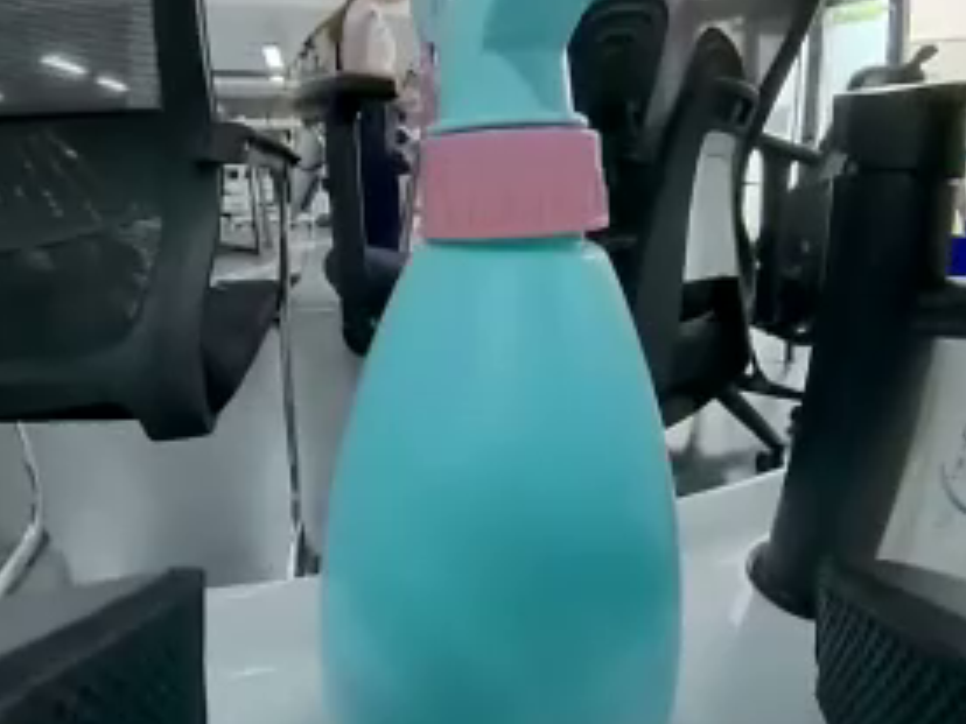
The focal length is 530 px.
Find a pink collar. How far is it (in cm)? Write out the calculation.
Position in the image: (509, 176)
Edges: (423, 187), (601, 179)
Size in pixels = sqrt((601 - 423)**2 + (187 - 179)**2) = 178 px
True size ~ 2.6 cm
Depth = focal length * true size / size in pixels = 530 * 2.6 / 178 = 7.7 cm
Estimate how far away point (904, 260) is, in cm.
13.8
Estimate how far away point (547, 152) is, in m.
0.071
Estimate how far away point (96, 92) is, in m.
0.349
